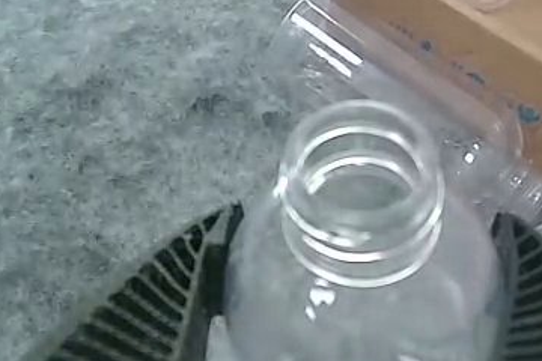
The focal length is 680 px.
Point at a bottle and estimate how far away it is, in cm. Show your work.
Location: (362, 313)
Opposite edges: (228, 274), (497, 274)
Span in the image = 497 - 228 = 269 px
Actual span ≈ 4.4 cm
Depth = focal length * actual span / span in the image = 680 * 4.4 / 269 = 11.1 cm
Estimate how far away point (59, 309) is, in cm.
21.7
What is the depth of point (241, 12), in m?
0.303
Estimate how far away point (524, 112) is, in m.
0.255
